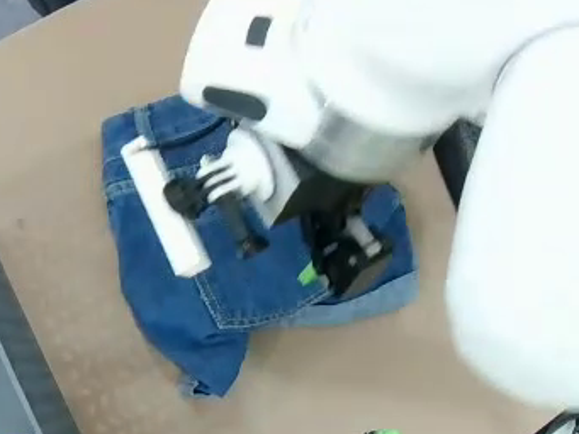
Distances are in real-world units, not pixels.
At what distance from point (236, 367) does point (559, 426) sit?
0.45m

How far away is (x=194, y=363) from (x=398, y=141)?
0.937ft

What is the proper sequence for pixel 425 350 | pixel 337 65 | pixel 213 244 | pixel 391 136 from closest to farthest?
pixel 337 65, pixel 391 136, pixel 213 244, pixel 425 350

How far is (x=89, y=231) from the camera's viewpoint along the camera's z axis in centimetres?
53.0

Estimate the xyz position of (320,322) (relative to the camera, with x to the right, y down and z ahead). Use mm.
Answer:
(28, 92, 534)

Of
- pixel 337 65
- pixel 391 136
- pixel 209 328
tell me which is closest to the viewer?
pixel 337 65

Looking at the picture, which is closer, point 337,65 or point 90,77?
point 337,65

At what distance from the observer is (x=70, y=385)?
49.9cm

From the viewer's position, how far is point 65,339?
1.663 feet

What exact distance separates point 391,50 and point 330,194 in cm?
12.1

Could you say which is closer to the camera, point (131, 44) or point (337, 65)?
point (337, 65)

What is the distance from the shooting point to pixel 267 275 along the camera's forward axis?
1.579ft

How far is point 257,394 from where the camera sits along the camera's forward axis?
0.52 m

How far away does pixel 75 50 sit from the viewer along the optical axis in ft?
1.86

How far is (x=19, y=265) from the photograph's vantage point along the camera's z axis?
516 mm

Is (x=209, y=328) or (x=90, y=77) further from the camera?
(x=90, y=77)

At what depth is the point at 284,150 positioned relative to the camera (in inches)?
11.60

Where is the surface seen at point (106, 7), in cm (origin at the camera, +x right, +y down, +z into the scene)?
(-18.0, -21.6, 58.1)

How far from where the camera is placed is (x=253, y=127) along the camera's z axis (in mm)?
295

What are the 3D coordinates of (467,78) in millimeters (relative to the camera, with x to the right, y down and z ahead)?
(66, -50, 216)

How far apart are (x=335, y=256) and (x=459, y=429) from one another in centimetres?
26.2

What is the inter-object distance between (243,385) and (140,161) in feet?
0.90

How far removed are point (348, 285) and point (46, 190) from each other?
311mm
